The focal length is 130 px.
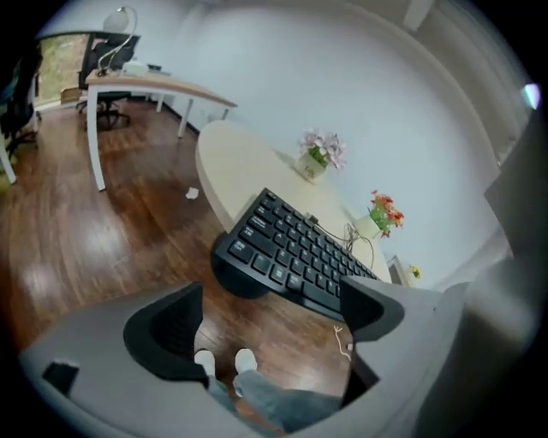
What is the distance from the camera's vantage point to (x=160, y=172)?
0.933 metres

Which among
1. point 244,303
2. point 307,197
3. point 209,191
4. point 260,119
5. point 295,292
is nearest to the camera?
point 295,292

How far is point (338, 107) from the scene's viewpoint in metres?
0.934

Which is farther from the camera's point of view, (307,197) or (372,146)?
(372,146)

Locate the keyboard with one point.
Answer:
[295, 253]

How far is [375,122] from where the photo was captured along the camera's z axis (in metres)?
0.856

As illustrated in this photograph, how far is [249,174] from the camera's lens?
25.0 centimetres

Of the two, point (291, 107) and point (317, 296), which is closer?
point (317, 296)

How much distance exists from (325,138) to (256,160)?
236mm

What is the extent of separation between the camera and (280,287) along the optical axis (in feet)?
0.374

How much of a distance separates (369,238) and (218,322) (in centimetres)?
88.0

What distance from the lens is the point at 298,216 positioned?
0.207 meters

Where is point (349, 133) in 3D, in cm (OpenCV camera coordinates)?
(72.5, -79.8, 100.4)

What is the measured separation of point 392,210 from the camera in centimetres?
38.6

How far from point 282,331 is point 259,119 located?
2019 millimetres

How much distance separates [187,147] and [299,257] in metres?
1.922

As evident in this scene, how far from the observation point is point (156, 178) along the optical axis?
87.3cm

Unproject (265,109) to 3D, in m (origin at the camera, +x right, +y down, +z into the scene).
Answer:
(-0.098, -1.198, 1.209)
